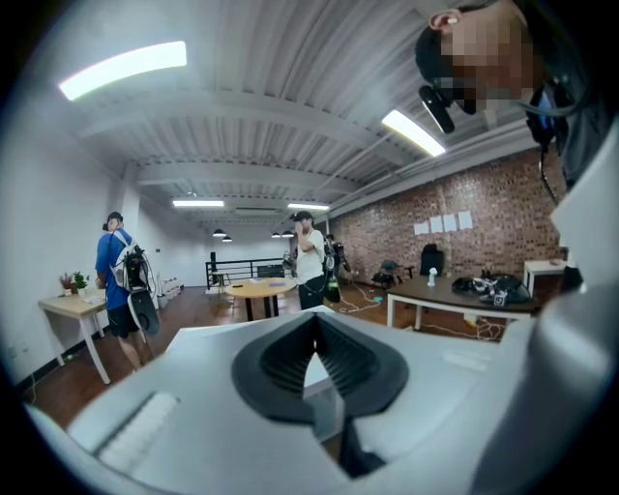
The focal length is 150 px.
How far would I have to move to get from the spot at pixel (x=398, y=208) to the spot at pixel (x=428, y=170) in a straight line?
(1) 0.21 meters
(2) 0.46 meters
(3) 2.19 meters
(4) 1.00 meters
(4) 1.00 meters
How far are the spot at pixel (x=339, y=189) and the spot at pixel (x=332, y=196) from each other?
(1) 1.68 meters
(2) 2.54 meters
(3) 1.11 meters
(3) 1.11 meters
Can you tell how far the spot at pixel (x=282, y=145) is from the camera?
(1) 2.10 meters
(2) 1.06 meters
(1) 2.10 meters
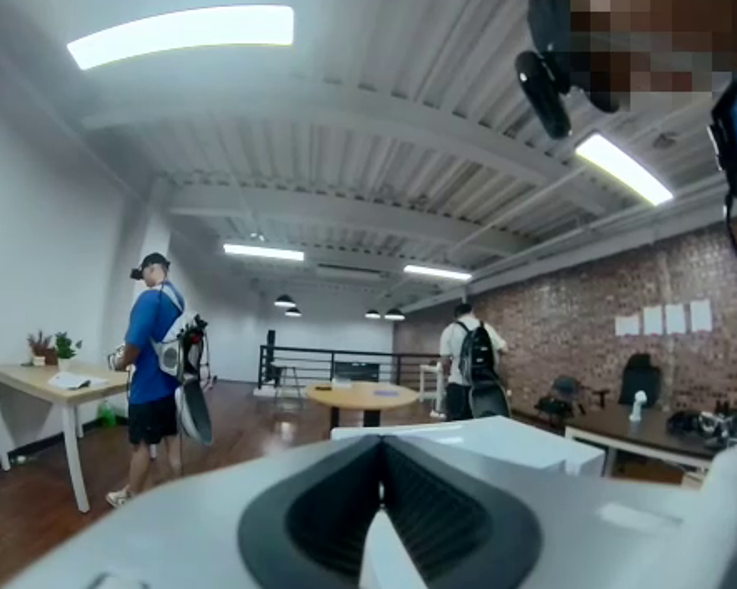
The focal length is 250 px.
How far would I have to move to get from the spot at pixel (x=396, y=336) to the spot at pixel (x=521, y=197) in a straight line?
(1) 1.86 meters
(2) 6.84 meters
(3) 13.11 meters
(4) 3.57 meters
(4) 3.57 meters
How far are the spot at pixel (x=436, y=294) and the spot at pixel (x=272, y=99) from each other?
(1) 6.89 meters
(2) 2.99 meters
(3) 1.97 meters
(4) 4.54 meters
(4) 4.54 meters
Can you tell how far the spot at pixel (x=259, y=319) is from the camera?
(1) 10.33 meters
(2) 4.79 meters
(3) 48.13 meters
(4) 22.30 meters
(2) 4.79 meters
